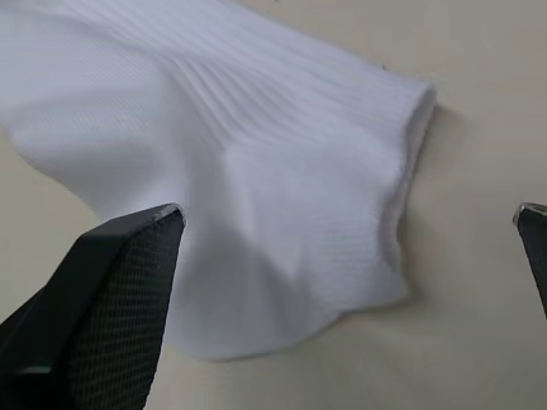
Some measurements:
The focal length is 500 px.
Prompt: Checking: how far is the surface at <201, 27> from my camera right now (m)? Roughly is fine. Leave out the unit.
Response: 0.16

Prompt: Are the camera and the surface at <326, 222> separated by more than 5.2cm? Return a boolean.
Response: true

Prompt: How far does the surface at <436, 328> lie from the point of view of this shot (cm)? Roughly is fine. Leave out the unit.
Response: 11

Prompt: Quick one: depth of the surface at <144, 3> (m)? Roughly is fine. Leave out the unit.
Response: 0.17

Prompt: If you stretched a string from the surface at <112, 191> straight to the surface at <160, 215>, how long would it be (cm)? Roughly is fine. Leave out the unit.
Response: 5

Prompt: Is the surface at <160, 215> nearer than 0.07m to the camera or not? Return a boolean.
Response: false

